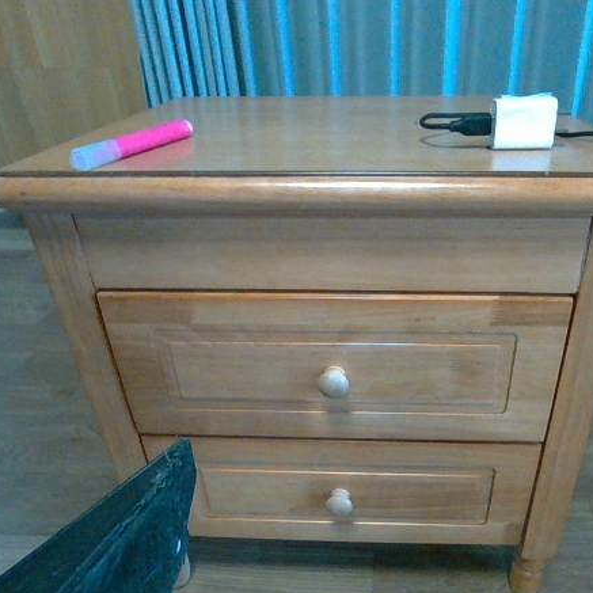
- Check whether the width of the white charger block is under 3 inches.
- yes
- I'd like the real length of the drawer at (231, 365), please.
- approx. 14.6 inches
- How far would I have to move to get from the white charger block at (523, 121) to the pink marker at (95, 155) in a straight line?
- approx. 12.3 inches
